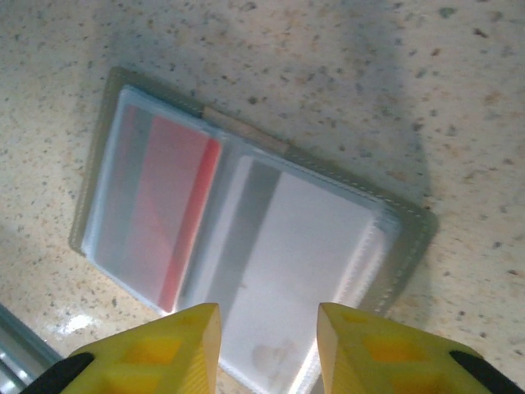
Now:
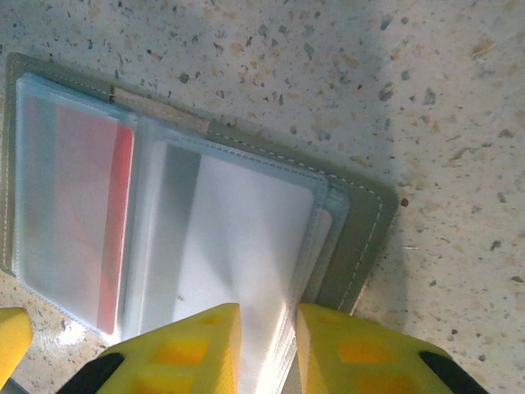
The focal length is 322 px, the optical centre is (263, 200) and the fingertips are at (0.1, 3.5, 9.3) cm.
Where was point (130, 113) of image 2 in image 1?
[218, 129]
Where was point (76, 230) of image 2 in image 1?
[152, 221]
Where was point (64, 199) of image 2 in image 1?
[146, 194]
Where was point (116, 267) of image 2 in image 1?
[185, 256]
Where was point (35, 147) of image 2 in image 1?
[126, 147]
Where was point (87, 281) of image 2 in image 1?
[154, 265]
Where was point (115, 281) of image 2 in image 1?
[181, 268]
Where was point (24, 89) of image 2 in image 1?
[126, 98]
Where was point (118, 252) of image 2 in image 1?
[189, 244]
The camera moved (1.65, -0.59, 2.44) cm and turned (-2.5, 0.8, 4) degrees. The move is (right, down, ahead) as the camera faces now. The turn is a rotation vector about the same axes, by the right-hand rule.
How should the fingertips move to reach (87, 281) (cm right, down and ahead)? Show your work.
In image 1: (154, 265)
Lens distortion: small
Without the rotation = (154, 265) rotated by (2.5, -0.8, -4) degrees = (154, 258)
Parallax in x = 154 − 87 = 67 px
Pixels from centre = 154 − 263 = -109 px
Depth = (focal length × move right − pixels from centre × move ahead) / parallax = (322 × 1.65 − (-109) × 2.44) / 67 = (531.3 − (-265.96)) / 67 = 797.26 / 67 = 11.9 cm
Right of the camera = (x − centre x) × depth / focal length = (87 − 263) × 11.9 / 322 = -6.5 cm
Down from the camera = (y − centre y) × depth / focal length = (281 − 200) × 11.9 / 322 = 3.0 cm
From the fingertips = (right, down, depth) − fingertips = (-6.5, 3.0, 11.9) − (0.1, 3.5, 9.3) = (-6.6, -0.5, 2.6) cm
Between the fingers? no
